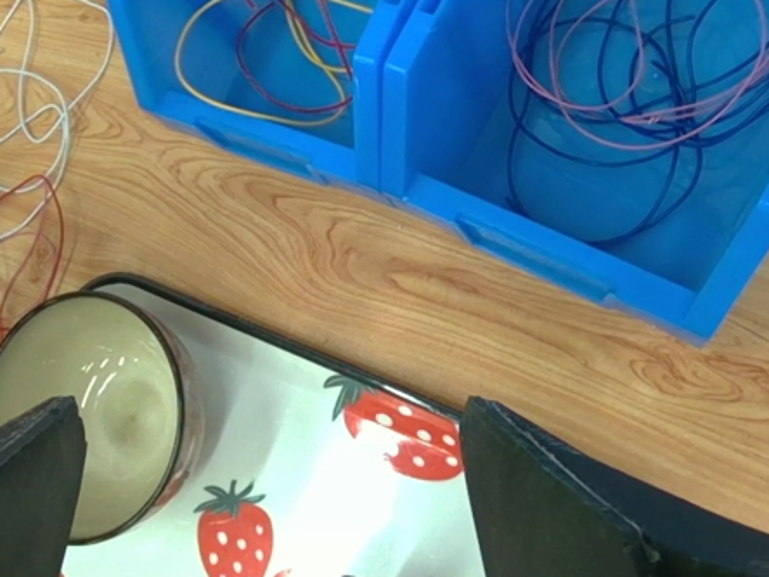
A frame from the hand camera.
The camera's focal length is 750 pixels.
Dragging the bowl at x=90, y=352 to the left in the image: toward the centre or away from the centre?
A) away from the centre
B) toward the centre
A
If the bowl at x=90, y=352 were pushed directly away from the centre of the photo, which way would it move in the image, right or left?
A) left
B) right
A
